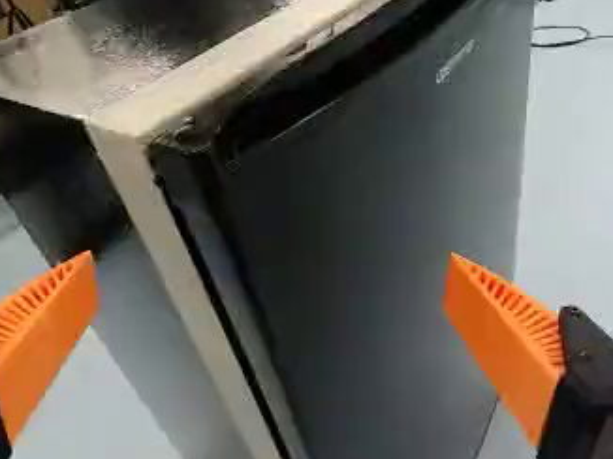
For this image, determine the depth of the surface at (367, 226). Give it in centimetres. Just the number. 28.4
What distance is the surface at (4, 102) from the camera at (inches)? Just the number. 10.3
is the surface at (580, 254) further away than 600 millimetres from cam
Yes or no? Yes.
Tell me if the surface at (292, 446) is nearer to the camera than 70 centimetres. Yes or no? Yes.
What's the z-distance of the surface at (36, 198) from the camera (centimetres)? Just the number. 35.9
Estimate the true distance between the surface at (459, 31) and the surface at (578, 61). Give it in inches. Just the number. 75.4
